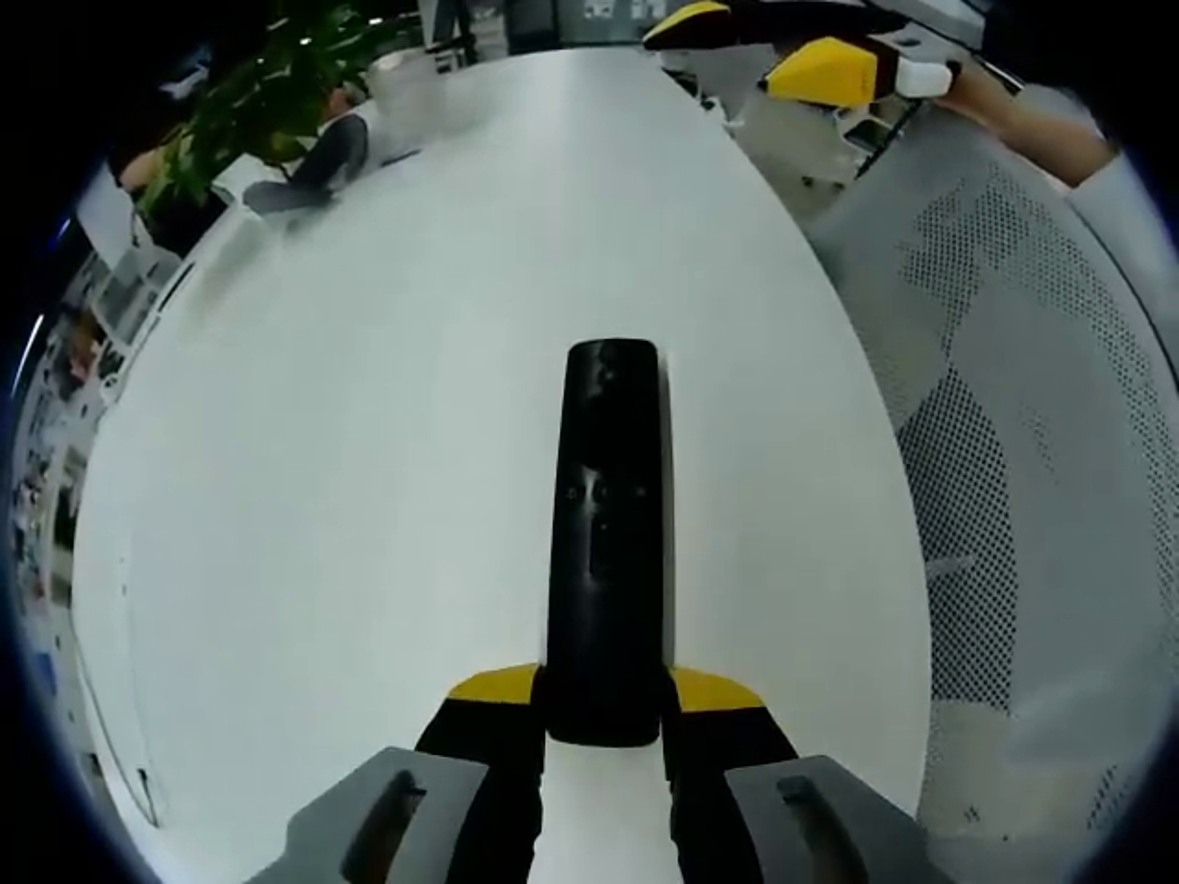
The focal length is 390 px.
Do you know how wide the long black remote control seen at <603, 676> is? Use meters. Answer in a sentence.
The width of the long black remote control seen at <603, 676> is 0.035 meters.
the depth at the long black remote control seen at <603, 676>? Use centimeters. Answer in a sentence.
The long black remote control seen at <603, 676> lies at roughly 10.6 centimeters from the camera.
